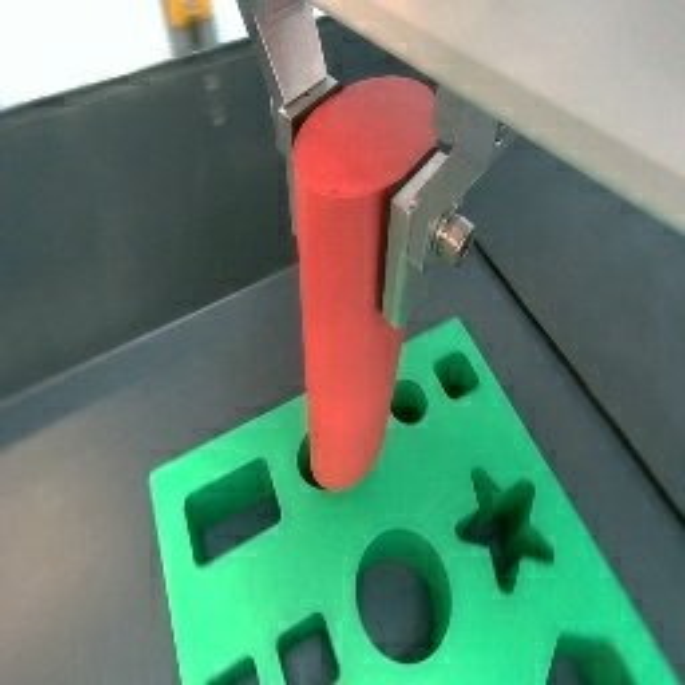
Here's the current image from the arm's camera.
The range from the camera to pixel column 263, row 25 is 11.3 centimeters.
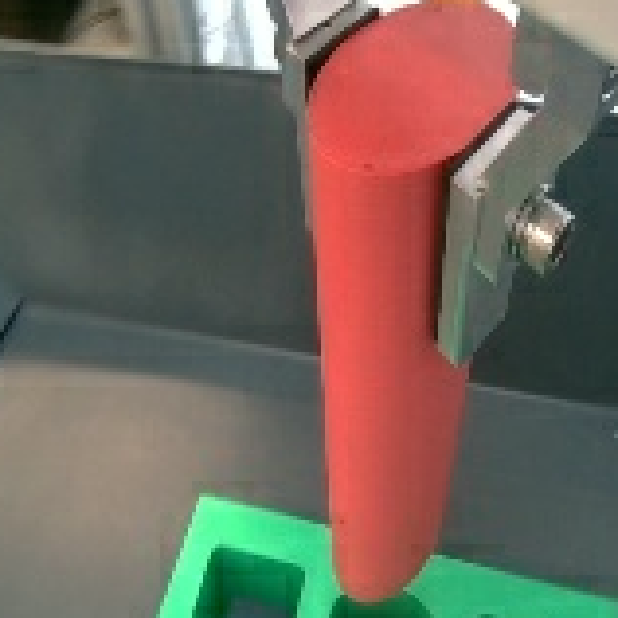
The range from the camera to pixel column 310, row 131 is 11.4 centimeters.
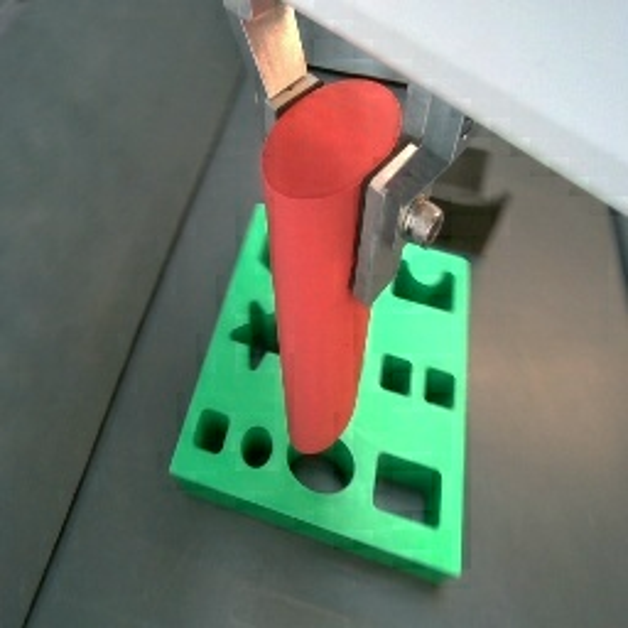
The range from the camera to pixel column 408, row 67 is 8.0 centimeters.
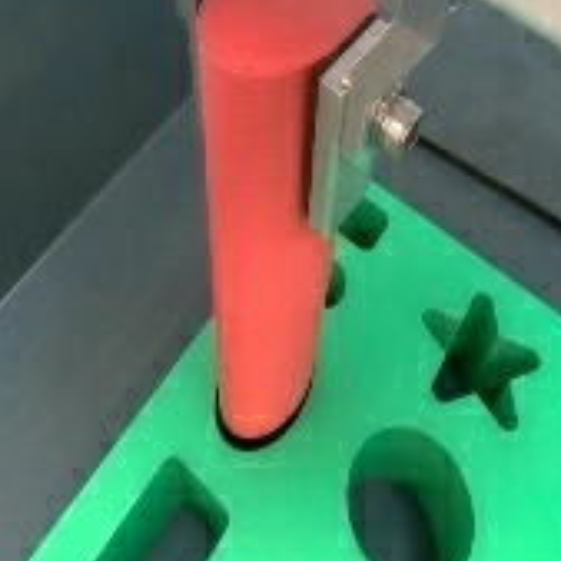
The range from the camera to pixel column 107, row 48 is 32.7 centimeters.
